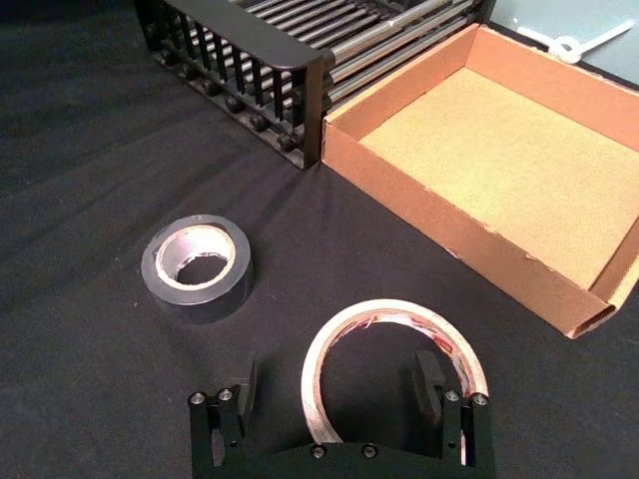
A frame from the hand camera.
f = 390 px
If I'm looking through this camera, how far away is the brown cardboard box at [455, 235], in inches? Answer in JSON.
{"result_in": 9}

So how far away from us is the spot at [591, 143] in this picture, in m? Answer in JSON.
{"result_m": 0.32}

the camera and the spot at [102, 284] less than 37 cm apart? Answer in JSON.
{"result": true}

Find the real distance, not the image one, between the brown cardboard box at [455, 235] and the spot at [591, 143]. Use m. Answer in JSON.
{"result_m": 0.18}

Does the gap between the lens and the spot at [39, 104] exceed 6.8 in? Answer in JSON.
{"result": true}

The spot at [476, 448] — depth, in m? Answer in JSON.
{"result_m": 0.14}

